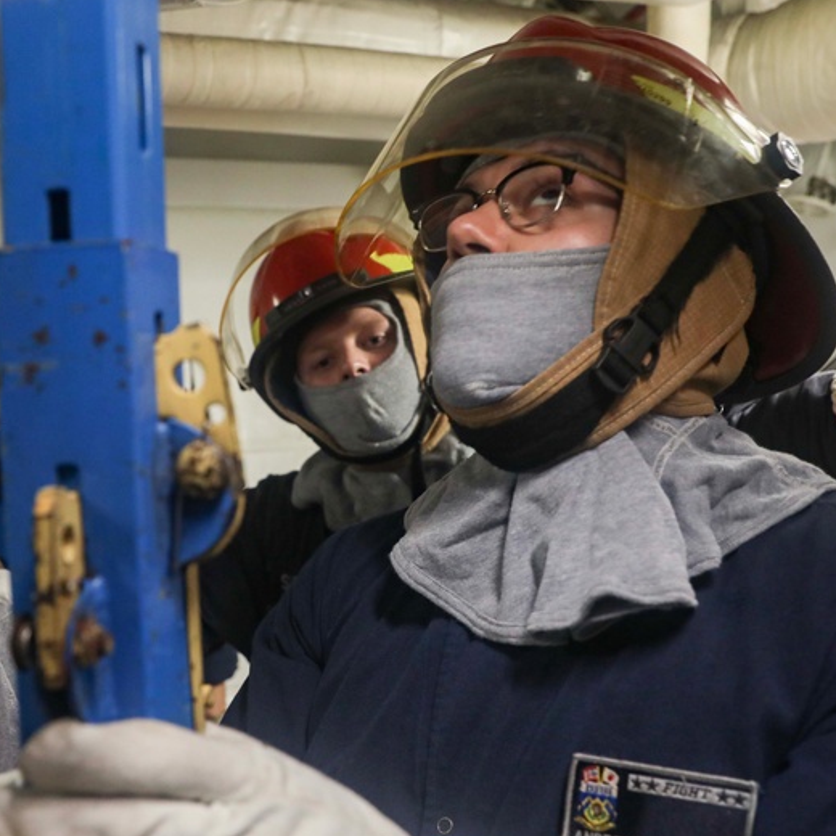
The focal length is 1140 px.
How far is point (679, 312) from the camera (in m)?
0.747
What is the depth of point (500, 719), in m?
0.677
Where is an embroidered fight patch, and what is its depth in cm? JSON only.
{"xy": [658, 815], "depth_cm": 62.2}
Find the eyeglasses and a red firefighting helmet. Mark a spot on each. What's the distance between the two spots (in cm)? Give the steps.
Eyeglasses: pixel (512, 196), depth ≈ 80.2 cm
Red firefighting helmet: pixel (634, 127), depth ≈ 78.0 cm
Difference across the image ≈ 9.1 cm
Depth difference = 80.2 - 78.0 = 2.2 cm
Distance = √(difference across the image² + depth difference²) = √(9.1² + 2.2²) = 9.4 cm
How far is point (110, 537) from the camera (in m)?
0.444
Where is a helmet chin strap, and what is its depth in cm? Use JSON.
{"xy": [616, 356], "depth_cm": 71.8}
